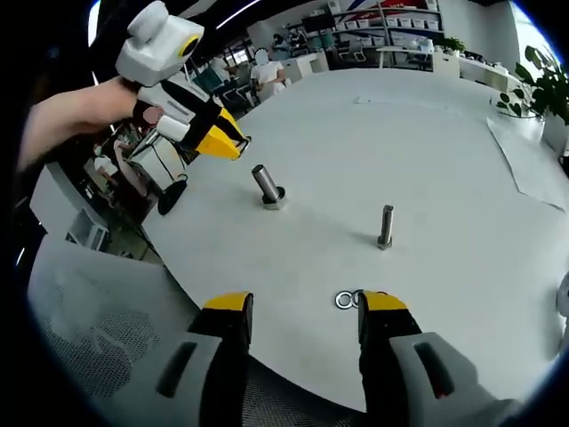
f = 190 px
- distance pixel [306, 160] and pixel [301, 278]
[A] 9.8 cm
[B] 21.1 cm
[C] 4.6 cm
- [B] 21.1 cm
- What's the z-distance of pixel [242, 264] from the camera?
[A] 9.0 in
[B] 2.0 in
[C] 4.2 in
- [A] 9.0 in
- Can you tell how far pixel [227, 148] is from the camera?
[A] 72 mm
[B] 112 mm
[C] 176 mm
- [C] 176 mm
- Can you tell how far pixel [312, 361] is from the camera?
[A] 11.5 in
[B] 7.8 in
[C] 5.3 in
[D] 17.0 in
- [C] 5.3 in
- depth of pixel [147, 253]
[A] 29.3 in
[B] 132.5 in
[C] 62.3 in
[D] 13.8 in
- [C] 62.3 in
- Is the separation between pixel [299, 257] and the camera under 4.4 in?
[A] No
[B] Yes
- [A] No
